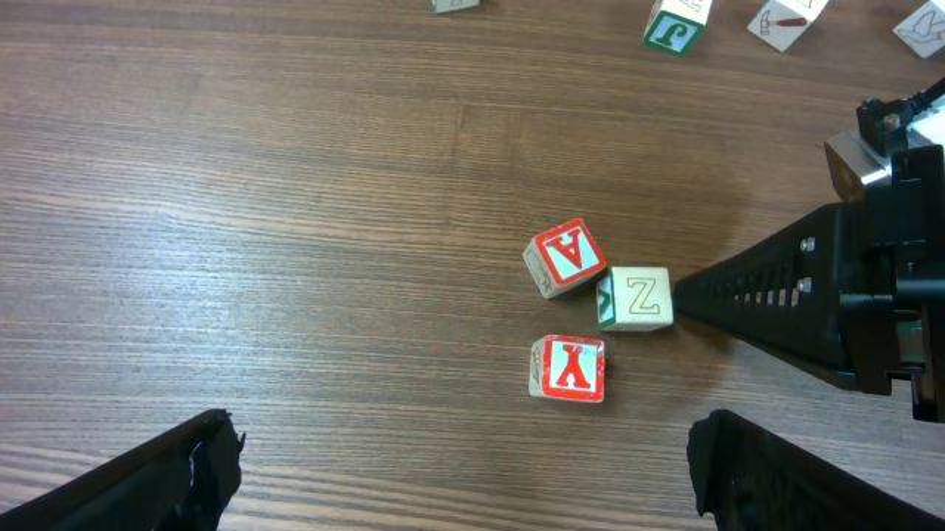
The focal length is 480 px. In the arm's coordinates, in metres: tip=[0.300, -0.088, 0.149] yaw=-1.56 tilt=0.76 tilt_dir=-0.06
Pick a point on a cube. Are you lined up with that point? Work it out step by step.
Cube: pixel (566, 378)
Going straight down, the gripper lands at: (449, 423)
Error right in the picture ≈ 0.054 m
Error up in the picture ≈ 0.020 m
Picture right, in the arm's axes = (cos(yaw), sin(yaw)) = (cos(-1.56), sin(-1.56)) = (0.011, -1.000)
Picture up, in the arm's axes = (-sin(yaw), cos(yaw)) = (1.000, 0.011)
Move = error right * picture right + error up * picture up = 0.054 * (0.011, -1.000) + 0.020 * (1.000, 0.011) = (0.021, -0.054) m
New position = tip + move = (0.300, -0.088) + (0.021, -0.054) = (0.321, -0.142) m
Length of the move = sqrt(0.021^2 + (-0.054)^2) = 0.058 m
Lined up (within 0.02 m)? 0.058 >= 0.02, so no
